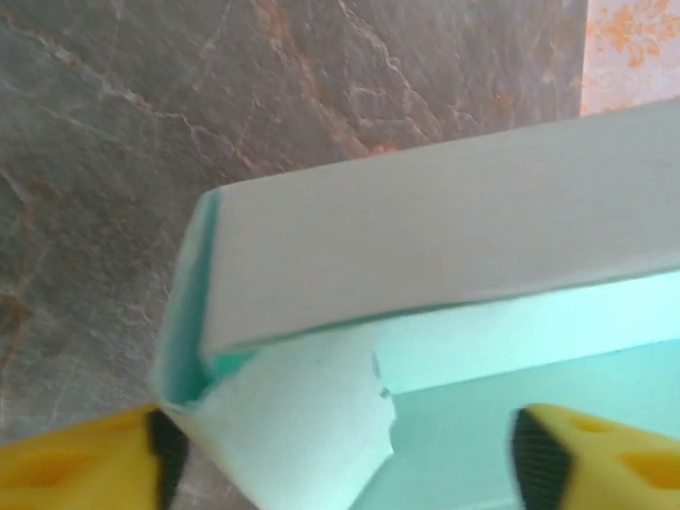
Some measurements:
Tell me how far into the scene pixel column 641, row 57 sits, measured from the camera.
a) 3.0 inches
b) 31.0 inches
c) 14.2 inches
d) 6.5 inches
c)
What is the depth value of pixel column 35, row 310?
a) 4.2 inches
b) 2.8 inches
a)
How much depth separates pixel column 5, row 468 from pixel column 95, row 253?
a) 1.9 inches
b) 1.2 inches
a)
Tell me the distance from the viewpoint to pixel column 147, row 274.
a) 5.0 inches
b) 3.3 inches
a)
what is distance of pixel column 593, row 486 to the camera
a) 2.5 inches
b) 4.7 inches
a)
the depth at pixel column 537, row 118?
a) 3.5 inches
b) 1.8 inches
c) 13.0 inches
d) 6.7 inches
c)
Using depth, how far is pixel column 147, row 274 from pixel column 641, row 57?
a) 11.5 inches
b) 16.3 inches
b)
